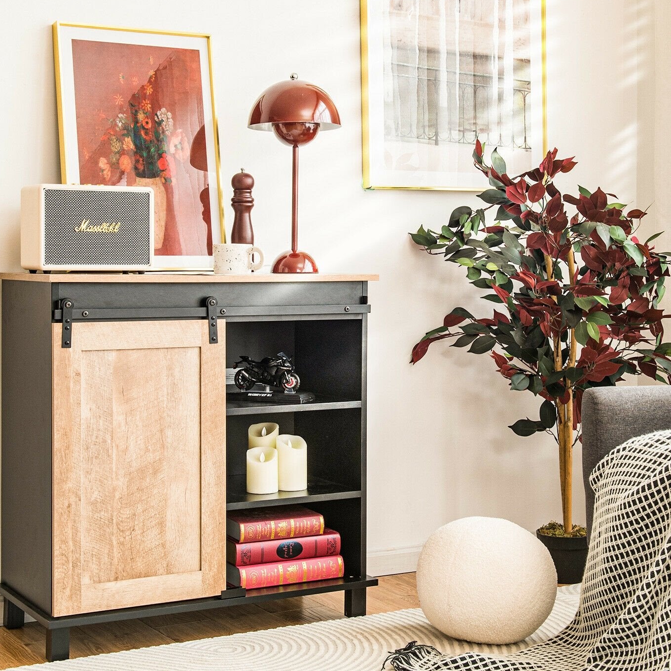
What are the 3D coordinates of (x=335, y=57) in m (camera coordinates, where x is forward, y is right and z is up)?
(2.95, 0.00, 0.83)

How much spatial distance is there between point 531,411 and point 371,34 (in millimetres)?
1320

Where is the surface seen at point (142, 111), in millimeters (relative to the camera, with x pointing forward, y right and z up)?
(2646, -519, 602)

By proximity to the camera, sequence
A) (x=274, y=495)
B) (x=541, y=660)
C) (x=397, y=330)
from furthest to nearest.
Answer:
(x=397, y=330), (x=274, y=495), (x=541, y=660)

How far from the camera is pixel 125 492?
229 centimetres

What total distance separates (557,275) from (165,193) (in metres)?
1.17

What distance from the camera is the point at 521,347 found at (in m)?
2.92

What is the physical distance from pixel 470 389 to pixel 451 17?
1178mm

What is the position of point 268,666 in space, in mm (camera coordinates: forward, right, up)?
(2209, -148, -735)

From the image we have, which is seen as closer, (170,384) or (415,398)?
(170,384)

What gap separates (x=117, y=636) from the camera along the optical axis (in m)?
2.46

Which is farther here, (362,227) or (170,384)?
(362,227)

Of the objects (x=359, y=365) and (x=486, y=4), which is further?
(x=486, y=4)

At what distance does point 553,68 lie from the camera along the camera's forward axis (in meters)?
3.32

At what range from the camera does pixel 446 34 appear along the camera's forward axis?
3101 millimetres

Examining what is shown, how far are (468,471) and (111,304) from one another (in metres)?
1.42

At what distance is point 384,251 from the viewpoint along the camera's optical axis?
9.99ft

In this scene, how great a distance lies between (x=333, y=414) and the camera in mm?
2753

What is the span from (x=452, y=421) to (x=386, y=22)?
1.26 metres

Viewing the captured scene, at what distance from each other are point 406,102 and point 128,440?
141 cm

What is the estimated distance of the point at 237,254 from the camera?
249 cm

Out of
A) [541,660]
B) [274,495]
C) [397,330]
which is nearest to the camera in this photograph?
[541,660]

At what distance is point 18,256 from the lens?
2553mm
